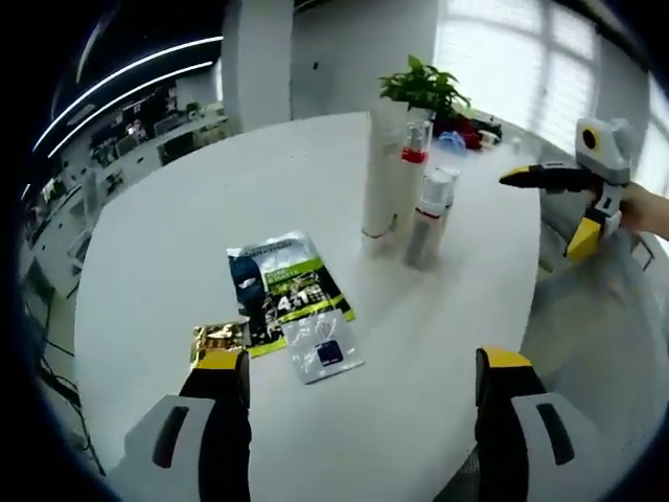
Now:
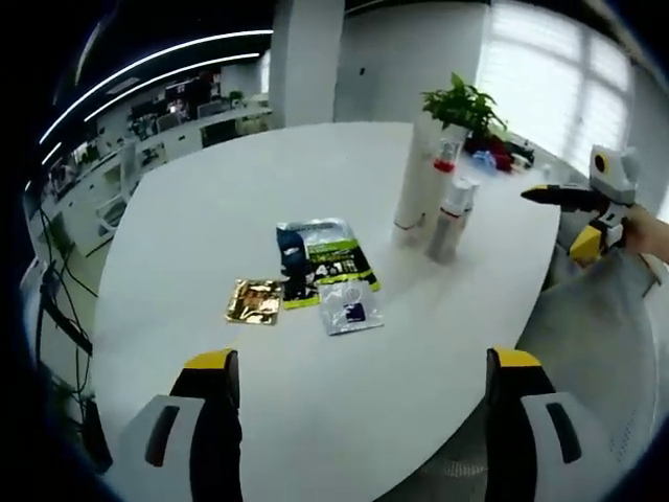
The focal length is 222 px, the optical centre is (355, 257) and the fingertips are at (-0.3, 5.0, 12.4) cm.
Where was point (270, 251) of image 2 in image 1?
[225, 286]
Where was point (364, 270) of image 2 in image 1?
[334, 296]
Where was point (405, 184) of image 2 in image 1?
[368, 183]
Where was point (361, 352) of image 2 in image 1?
[344, 400]
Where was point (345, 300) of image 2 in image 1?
[316, 339]
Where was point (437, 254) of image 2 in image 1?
[416, 261]
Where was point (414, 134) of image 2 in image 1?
[372, 121]
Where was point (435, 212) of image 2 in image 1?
[409, 213]
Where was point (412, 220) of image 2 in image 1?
[382, 226]
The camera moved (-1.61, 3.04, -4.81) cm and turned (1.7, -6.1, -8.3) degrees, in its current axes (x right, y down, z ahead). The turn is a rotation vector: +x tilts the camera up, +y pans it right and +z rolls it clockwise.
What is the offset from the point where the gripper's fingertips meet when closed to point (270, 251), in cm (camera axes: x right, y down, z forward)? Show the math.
In image 1: (225, 286)
Lens distortion: too large to triangulate
Depth by eye ~ 30.2 cm
Right of the camera ~ -12.3 cm
Down from the camera ~ -0.9 cm
From the fingertips = (right, down, depth) - fingertips = (-12.3, -0.9, 30.2) - (-0.3, 5.0, 12.4) = (-12.0, -5.9, 17.8) cm
Between the fingers? no
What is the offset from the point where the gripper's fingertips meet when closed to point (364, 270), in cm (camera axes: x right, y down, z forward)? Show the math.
In image 1: (334, 296)
Lens distortion: small
Corrected for the turn = (334, 296) rotated by (-1.7, 6.1, 8.3) degrees = (352, 301)
Disparity in y = 301 - 270 = 31 px
Pixels from centre = 301 - 257 = 44 px
Depth = (focal length * move down - pixels from centre * move ahead) / disparity = (222 * 3.04 - 44 * (-4.81)) / 31 = (674.88 - (-211.64)) / 31 = 886.52 / 31 = 28.6 cm
Right of the camera = (x - centre x) * depth / focal length = (364 - 355) * 28.6 / 222 = 1.2 cm
Down from the camera = (y - centre y) * depth / focal length = (270 - 257) * 28.6 / 222 = 1.7 cm
From the fingertips = (right, down, depth) - fingertips = (1.2, 1.7, 28.6) - (-0.3, 5.0, 12.4) = (1.5, -3.3, 16.2) cm
Between the fingers? no
